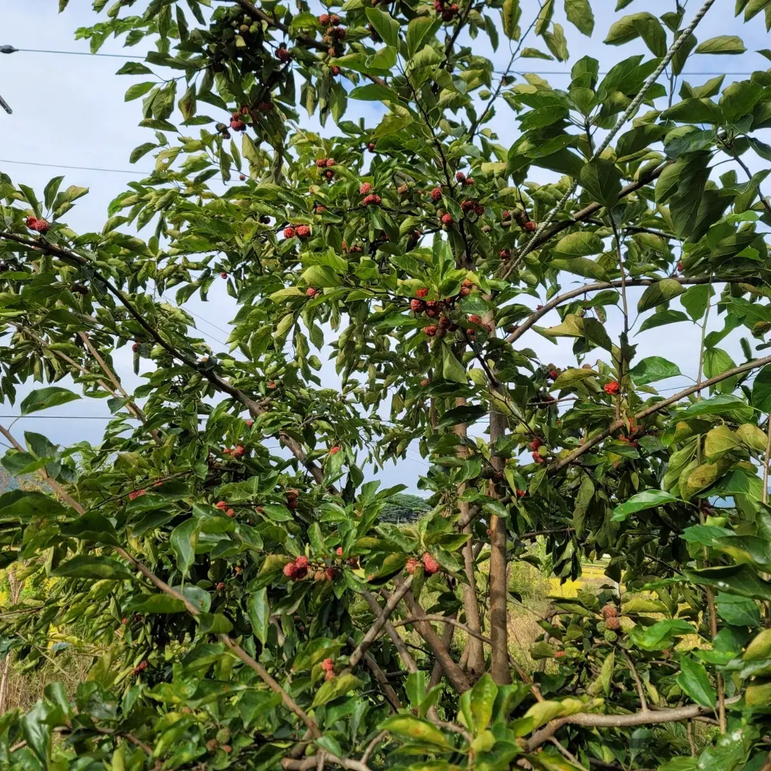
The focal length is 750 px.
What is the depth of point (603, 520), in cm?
149.4
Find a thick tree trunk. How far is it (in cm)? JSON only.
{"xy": [469, 569], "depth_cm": 176.0}
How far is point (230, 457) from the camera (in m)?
1.632
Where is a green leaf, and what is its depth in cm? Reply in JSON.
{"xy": [92, 568], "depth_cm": 97.5}
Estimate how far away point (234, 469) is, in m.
1.612
